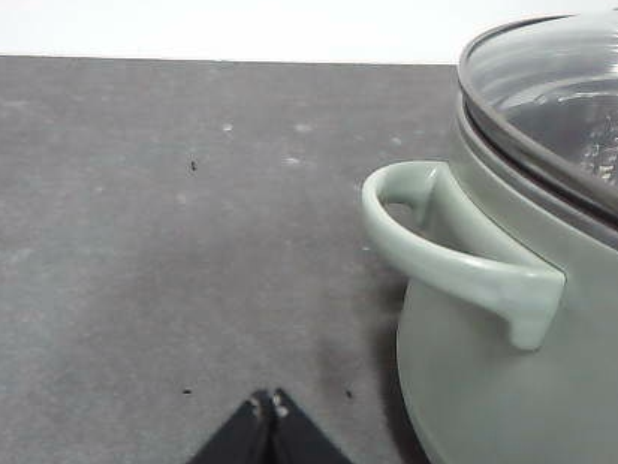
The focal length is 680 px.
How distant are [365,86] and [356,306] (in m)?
0.39

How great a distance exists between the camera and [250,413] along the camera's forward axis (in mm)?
115

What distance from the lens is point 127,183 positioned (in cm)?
47.9

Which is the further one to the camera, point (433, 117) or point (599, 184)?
point (433, 117)

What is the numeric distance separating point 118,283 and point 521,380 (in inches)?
9.56

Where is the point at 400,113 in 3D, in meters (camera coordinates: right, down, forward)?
(0.083, -0.109, 0.640)

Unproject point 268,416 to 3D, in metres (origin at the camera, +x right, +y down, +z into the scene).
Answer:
(-0.007, 0.032, 0.114)

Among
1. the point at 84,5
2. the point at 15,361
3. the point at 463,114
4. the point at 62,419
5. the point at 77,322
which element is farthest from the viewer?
the point at 84,5

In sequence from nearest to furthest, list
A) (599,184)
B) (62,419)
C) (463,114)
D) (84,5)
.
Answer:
(599,184) < (463,114) < (62,419) < (84,5)

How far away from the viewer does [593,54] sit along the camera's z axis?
297 millimetres

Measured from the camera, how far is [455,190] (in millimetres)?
217

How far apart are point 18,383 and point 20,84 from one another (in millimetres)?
430

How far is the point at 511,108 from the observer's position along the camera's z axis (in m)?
0.28

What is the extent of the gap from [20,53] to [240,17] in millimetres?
237

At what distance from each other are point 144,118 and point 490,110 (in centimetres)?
43.2

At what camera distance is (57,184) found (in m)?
0.47

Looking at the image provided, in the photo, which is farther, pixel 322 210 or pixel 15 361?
pixel 322 210

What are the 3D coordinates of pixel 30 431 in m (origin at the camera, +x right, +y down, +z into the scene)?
(-0.116, 0.083, 0.273)

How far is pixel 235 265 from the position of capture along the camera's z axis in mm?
396

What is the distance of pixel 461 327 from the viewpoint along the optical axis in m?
0.22

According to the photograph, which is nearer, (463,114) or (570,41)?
(463,114)

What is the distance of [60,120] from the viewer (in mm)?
573
